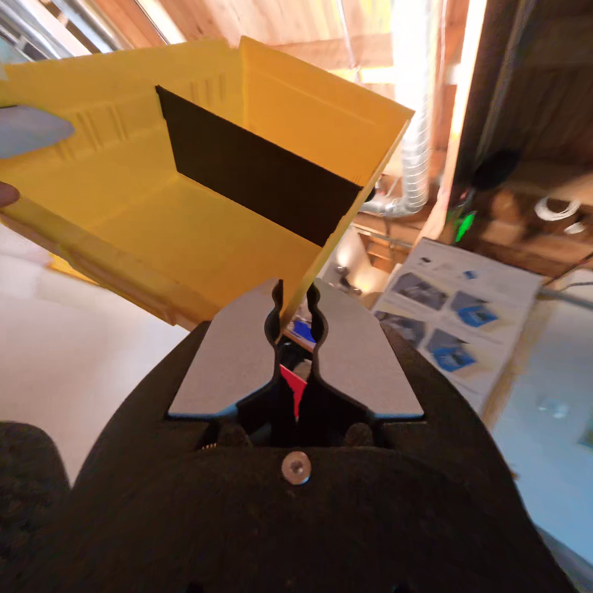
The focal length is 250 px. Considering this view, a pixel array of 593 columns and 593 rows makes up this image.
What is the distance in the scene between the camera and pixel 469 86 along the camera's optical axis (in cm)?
129.8

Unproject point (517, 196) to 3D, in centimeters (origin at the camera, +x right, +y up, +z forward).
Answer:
(277.6, 125.0, 312.1)

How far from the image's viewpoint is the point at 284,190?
221mm

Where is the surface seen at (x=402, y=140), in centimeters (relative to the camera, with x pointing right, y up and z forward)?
(93.6, 136.7, 218.8)

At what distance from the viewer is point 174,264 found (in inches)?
8.22

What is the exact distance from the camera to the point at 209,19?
3.06m

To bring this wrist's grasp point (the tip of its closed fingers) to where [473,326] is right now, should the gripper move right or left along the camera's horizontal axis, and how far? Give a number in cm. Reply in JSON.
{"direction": "right", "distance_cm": 39.2}

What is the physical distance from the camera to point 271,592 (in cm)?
3.6

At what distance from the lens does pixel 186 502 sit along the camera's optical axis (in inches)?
1.77

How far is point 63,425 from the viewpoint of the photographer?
26.5cm

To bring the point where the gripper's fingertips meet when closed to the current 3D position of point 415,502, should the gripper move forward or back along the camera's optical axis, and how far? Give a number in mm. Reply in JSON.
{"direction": "back", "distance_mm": 99}

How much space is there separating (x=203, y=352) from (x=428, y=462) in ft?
0.22

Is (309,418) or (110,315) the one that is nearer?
(309,418)

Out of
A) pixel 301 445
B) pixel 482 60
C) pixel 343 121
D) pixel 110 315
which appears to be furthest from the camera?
pixel 482 60

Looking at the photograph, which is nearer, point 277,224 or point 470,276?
point 277,224

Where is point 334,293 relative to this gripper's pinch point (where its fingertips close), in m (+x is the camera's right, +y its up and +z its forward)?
(0.018, -0.007, -0.032)

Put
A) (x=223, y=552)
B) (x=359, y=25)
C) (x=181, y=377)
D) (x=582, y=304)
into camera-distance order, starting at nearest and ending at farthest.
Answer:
(x=223, y=552)
(x=181, y=377)
(x=359, y=25)
(x=582, y=304)

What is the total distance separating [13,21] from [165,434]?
25.232ft

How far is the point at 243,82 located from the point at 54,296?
0.56 m

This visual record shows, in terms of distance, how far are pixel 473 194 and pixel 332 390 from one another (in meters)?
4.02

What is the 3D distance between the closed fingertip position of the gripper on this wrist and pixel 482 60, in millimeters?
1916

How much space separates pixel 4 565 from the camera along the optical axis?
0.484 feet

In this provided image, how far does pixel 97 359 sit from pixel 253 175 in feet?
1.28

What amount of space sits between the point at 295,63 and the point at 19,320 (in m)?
0.53

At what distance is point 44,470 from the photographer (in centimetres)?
20.3

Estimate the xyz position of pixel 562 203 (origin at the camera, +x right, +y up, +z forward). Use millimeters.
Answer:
(2749, 965, 2571)

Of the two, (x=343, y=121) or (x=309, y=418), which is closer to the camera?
(x=343, y=121)
